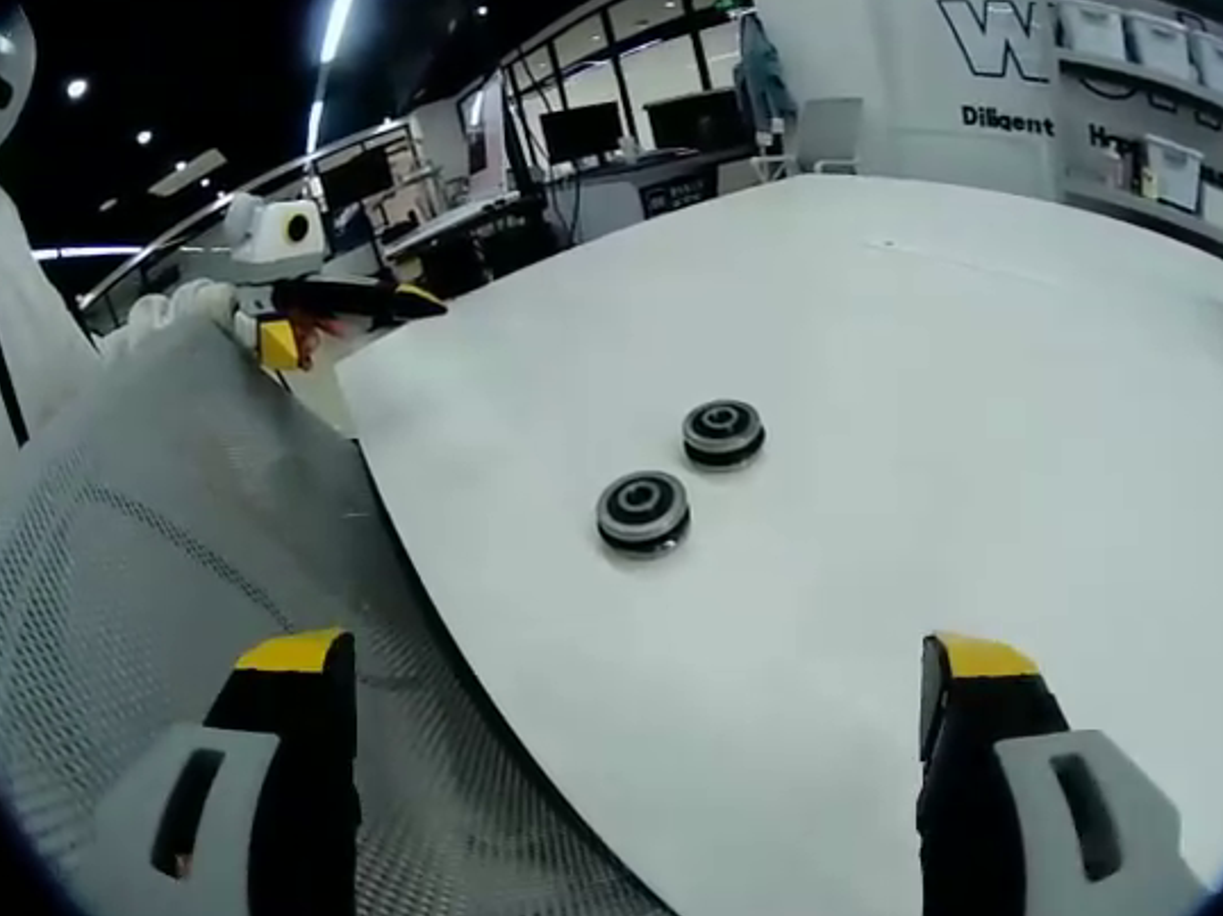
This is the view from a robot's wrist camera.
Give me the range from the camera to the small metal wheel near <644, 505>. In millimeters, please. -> That's 211 mm.
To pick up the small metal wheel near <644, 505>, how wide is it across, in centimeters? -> Roughly 3.9 cm.
